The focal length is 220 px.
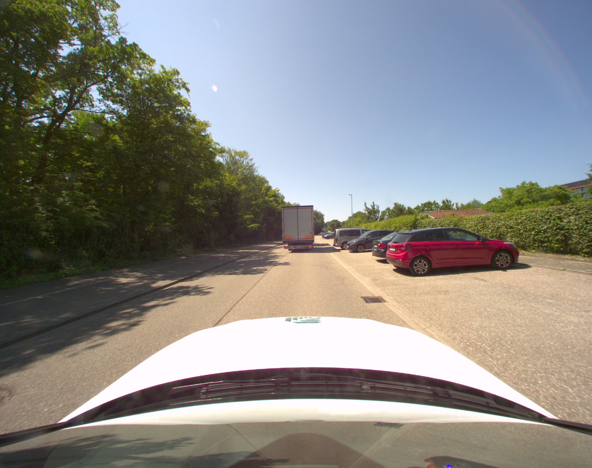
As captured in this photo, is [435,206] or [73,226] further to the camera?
[435,206]

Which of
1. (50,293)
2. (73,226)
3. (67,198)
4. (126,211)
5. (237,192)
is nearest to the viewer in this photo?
(50,293)

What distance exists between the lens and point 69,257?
10409 mm

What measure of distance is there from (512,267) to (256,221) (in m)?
34.7

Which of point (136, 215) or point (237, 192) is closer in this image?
point (136, 215)

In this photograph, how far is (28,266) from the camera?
9.13m

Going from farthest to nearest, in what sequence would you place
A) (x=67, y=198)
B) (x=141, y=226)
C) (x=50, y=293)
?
1. (x=141, y=226)
2. (x=67, y=198)
3. (x=50, y=293)

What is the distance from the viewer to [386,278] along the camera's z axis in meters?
7.06

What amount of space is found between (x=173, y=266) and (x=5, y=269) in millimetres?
5132

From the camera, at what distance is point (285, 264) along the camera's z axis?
11.0 metres

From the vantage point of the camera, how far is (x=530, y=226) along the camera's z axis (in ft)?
29.2

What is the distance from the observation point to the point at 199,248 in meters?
22.2

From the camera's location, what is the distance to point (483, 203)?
2658 centimetres

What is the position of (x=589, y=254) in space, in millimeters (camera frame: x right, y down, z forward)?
(9507, 695, 7287)

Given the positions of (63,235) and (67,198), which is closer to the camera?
(67,198)

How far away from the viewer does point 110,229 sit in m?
11.1

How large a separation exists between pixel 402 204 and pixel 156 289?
26477mm

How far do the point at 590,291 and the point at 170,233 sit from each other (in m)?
20.1

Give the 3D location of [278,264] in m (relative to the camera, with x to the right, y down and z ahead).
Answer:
(-1.06, 1.55, 11.10)

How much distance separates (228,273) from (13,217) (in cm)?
803

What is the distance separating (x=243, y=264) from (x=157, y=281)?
4.70m

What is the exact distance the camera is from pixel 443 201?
35918mm

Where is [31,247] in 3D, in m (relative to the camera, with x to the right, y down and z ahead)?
(-10.25, 0.57, 8.46)
